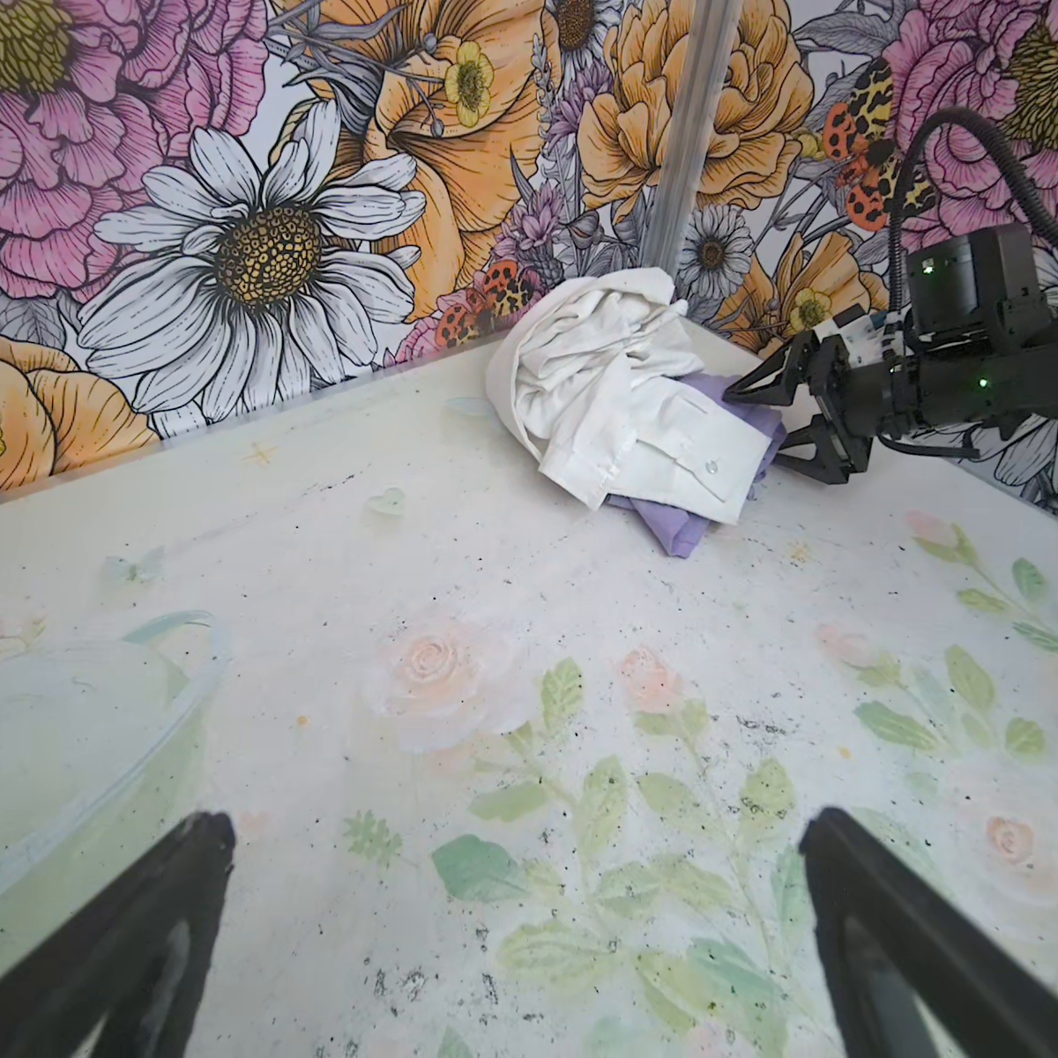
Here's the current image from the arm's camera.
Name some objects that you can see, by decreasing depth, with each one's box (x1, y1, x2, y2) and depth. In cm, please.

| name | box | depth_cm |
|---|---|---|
| white cloth | [487, 268, 769, 525] | 52.7 |
| purple cloth | [607, 373, 786, 558] | 49.9 |

